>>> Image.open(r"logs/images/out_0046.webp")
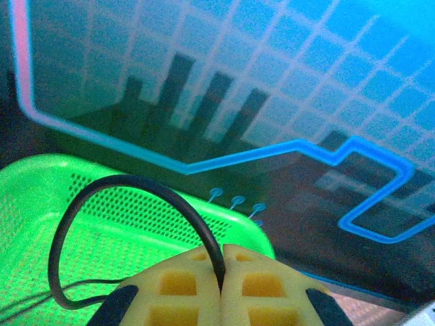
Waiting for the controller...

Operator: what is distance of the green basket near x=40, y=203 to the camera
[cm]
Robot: about 36.0 cm
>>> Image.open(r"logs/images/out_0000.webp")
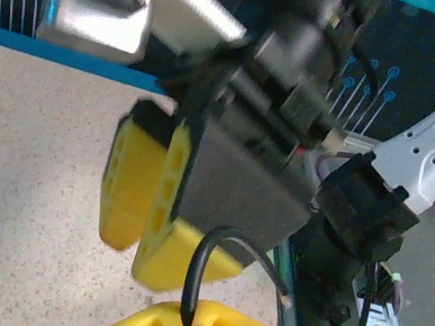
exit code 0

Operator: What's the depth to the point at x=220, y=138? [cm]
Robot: about 15.1 cm
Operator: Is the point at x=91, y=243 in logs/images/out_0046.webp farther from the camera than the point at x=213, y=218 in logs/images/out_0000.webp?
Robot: yes
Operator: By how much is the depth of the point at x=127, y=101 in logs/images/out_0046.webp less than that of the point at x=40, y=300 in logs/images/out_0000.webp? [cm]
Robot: 7.5 cm
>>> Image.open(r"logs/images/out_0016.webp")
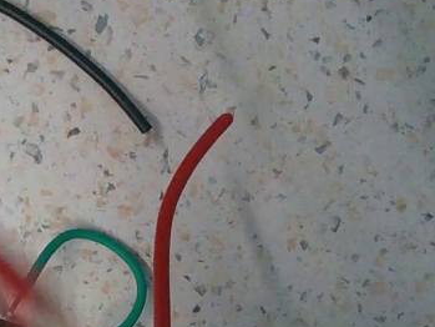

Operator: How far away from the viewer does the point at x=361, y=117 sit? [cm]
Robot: about 14.2 cm
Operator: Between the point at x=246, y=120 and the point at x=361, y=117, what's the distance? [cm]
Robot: about 3.2 cm
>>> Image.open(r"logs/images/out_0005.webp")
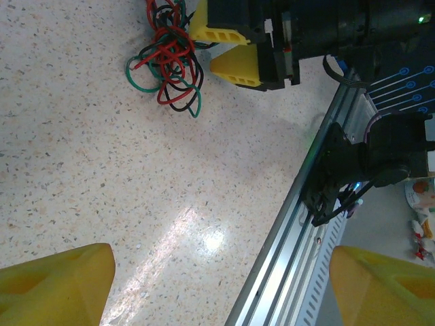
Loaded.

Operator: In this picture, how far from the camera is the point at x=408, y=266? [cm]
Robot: about 7.3 cm
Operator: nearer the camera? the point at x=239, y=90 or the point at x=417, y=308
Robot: the point at x=417, y=308
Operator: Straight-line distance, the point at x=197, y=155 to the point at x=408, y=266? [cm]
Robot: about 23.9 cm
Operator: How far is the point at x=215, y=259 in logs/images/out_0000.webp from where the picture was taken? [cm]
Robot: about 15.6 cm
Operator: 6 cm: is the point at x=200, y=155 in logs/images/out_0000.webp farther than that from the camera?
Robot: yes
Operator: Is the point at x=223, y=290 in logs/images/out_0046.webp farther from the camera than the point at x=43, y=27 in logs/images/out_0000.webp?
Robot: no
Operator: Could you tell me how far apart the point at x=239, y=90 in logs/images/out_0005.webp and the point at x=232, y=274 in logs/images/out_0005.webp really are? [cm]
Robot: about 23.3 cm
